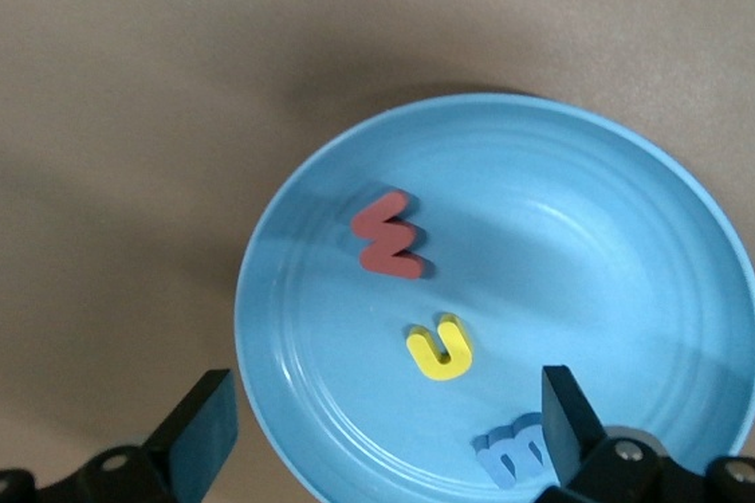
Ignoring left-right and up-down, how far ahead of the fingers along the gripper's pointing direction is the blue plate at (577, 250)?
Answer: 0.040 meters more.
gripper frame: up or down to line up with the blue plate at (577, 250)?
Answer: Move the gripper up.
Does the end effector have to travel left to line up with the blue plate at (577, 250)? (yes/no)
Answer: No.
